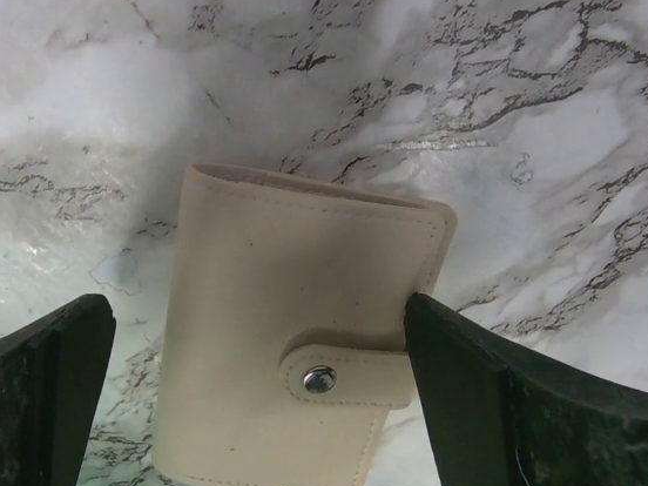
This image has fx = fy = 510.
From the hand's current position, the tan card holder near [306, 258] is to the right.
